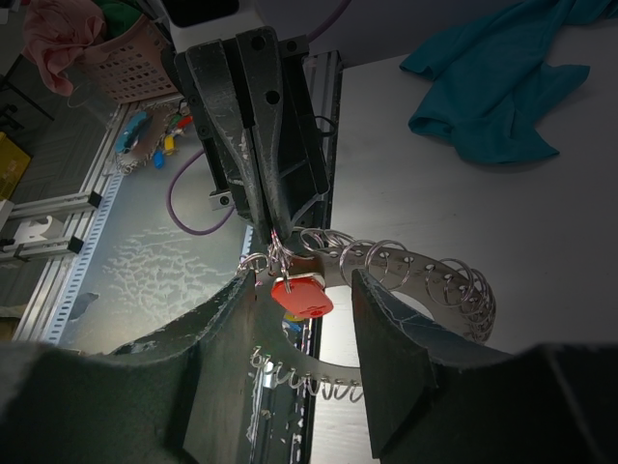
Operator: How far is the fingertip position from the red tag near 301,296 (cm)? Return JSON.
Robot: {"result_cm": 2.7}
